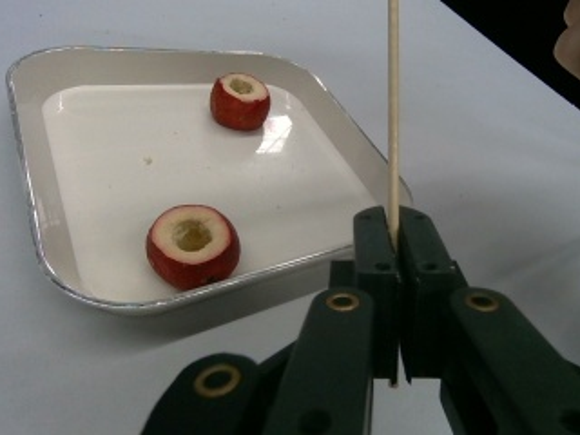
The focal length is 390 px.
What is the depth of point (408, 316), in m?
0.079
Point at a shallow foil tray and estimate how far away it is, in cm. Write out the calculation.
Pixel: (127, 151)
Endpoints: (25, 189), (376, 149)
Size in pixels = √((376 - 25)² + (189 - 149)²) = 353 px
Real size ≈ 15.1 cm
Depth = focal length × real size / size in pixels = 390 × 15.1 / 353 = 16.7 cm
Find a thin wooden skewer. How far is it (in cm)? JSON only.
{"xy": [394, 231], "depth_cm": 9.6}
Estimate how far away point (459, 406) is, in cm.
6.8
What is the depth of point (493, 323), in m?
0.063
